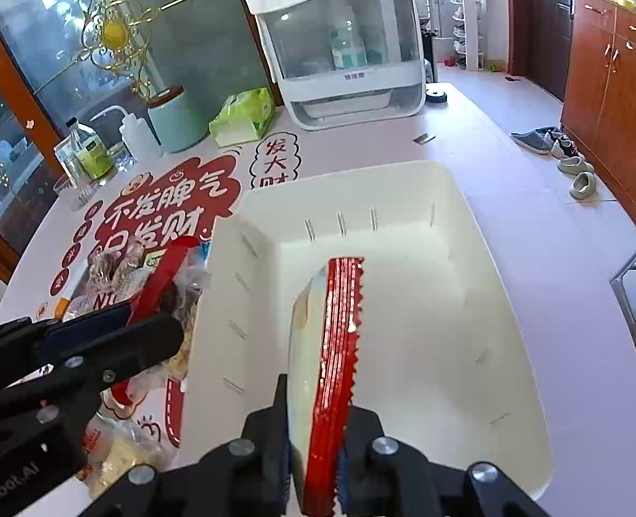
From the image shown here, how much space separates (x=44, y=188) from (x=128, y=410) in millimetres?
1787

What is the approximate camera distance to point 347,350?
7.5 centimetres

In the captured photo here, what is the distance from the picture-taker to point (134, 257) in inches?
16.42

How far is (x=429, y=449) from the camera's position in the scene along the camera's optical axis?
0.725ft

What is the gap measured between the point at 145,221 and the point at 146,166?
0.751 feet

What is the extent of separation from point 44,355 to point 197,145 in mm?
646

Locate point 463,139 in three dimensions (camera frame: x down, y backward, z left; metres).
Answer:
(-0.203, -0.480, -0.239)

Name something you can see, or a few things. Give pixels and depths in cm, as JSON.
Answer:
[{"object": "cookie bag", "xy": [326, 351], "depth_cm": 7.5}]

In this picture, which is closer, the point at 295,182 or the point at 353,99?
the point at 295,182

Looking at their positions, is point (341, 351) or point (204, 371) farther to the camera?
point (204, 371)

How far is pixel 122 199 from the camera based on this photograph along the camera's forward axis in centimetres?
60.1

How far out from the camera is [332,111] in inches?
21.56

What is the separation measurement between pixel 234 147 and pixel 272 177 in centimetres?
16.3

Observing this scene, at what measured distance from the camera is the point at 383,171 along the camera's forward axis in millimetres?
324

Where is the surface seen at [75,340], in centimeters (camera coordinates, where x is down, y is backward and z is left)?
(3.1, -10.8, 10.3)

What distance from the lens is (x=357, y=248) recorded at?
1.213ft

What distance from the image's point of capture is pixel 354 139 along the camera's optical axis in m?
0.528

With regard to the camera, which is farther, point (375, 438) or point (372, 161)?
point (372, 161)
